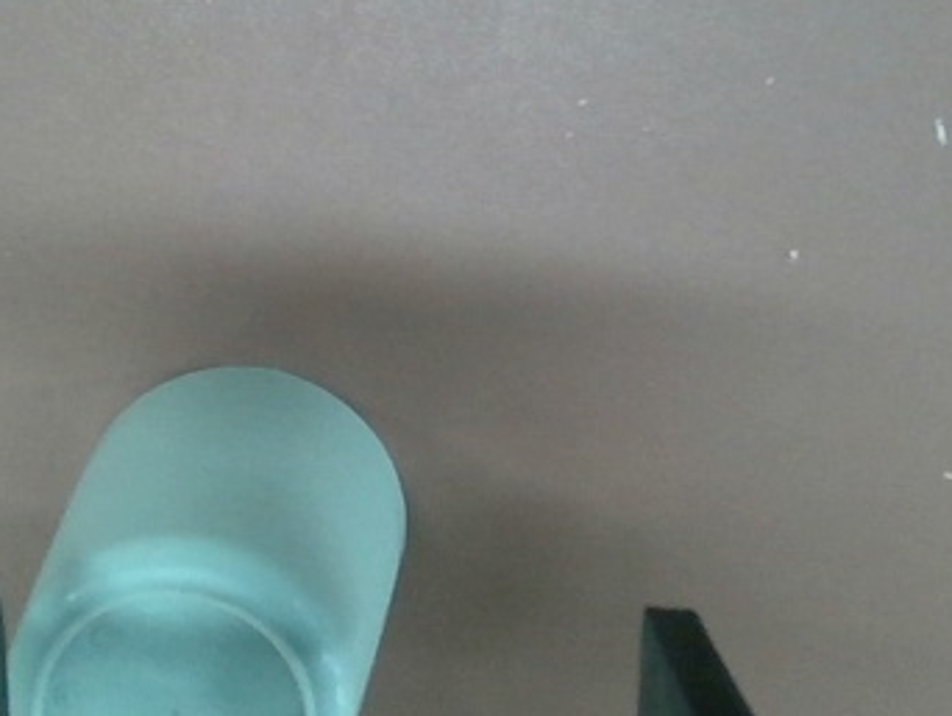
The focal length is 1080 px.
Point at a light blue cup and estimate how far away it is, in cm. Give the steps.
Location: (190, 661)
Opposite edges: (46, 562), (369, 669)
Size in the image = √((369 - 46)² + (669 - 562)²) = 340 px
Real size ≈ 5.7 cm
Depth = focal length × real size / size in the image = 1080 × 5.7 / 340 = 18.1 cm
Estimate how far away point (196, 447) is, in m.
0.209
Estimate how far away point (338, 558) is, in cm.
19.1
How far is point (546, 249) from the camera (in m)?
0.244
